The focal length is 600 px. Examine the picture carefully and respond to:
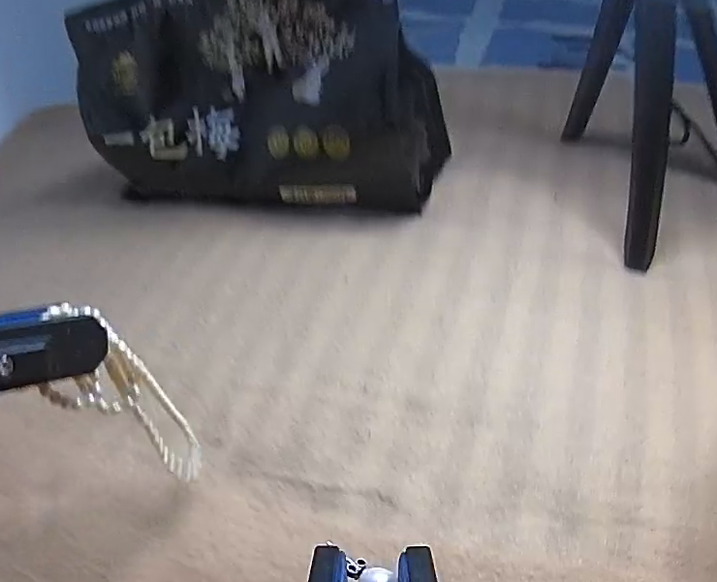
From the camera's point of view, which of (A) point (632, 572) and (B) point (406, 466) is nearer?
(A) point (632, 572)

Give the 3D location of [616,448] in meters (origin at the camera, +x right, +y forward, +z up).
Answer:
(0.098, 0.204, -0.056)

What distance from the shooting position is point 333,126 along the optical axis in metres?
0.314

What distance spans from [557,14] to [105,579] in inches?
27.54

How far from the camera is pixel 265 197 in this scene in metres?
0.361

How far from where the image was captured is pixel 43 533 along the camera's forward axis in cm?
22.1

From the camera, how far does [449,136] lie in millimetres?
399

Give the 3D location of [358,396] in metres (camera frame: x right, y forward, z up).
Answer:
(0.000, 0.245, -0.044)

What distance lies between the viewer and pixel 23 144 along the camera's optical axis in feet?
1.830

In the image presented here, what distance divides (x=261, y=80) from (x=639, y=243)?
22.1 cm

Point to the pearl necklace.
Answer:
[152,407]

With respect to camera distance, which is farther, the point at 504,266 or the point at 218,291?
the point at 218,291

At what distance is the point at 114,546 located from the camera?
21.1 centimetres

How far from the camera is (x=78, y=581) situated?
201 mm

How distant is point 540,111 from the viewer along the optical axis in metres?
0.410

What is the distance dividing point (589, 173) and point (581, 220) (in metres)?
0.051

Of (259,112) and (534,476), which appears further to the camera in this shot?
(259,112)

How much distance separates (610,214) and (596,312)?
0.271ft
